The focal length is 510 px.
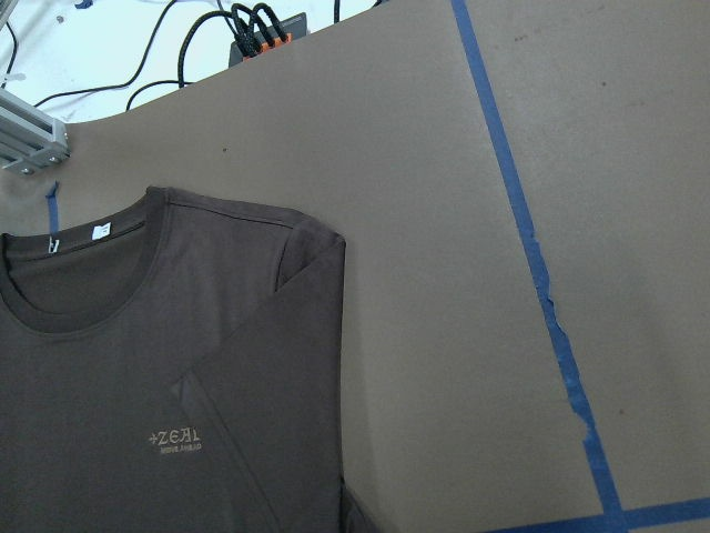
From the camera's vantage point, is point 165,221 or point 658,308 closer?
point 658,308

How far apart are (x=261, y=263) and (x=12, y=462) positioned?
0.891 feet

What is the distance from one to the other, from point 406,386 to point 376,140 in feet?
0.611

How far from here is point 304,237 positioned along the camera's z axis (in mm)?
392

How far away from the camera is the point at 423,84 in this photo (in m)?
0.395

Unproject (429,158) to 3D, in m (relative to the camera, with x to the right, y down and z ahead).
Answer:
(0.054, -0.079, 0.379)

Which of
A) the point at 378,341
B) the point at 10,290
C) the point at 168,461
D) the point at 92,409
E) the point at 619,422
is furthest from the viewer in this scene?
the point at 10,290

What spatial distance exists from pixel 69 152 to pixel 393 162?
31.6 centimetres

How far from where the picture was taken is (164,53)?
631 mm

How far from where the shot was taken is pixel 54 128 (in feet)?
1.539

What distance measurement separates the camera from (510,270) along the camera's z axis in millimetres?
341

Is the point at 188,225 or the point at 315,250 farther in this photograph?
the point at 188,225

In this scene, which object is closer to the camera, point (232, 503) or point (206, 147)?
point (232, 503)

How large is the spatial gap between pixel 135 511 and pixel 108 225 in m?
0.236

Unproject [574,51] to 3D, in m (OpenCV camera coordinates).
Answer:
(0.155, -0.152, 0.364)

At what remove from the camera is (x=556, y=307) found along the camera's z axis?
32.7 cm

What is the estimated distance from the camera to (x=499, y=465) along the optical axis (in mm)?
316

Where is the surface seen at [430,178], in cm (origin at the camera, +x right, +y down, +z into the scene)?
(5.4, -6.3, 37.5)

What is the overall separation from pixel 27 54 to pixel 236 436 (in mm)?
657

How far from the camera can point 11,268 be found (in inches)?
18.89

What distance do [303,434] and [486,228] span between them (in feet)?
0.627

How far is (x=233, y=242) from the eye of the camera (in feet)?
1.355

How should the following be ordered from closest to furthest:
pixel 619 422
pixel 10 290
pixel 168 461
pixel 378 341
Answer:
pixel 619 422, pixel 378 341, pixel 168 461, pixel 10 290
